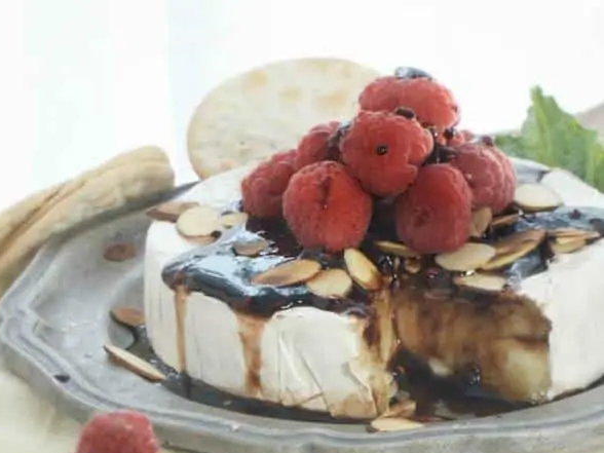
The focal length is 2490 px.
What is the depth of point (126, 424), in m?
0.514
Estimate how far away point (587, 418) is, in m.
0.582
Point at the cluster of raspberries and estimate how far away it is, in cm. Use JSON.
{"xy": [388, 170], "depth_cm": 60.8}
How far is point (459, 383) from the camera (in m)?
0.636
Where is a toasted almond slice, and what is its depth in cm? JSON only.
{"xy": [289, 272], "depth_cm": 61.1}
